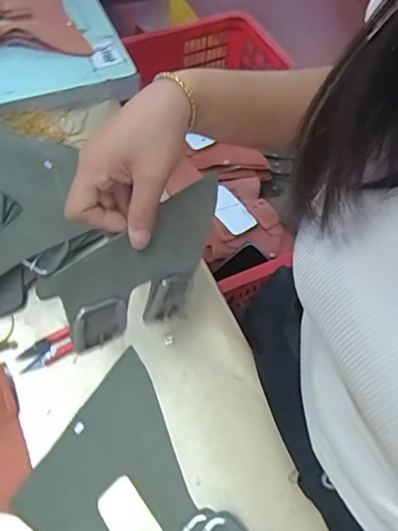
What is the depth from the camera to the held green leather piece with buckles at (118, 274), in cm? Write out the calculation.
Edge pixels: (40, 299), (217, 186)
Physical size across the view ≈ 16.7 cm
Size in pixels = √((217 − 40)² + (299 − 186)²) = 210 px
Focal length ≈ 490 px
Distance = focal length × physical size / size in pixels = 490 × 16.7 / 210 = 39.0 cm
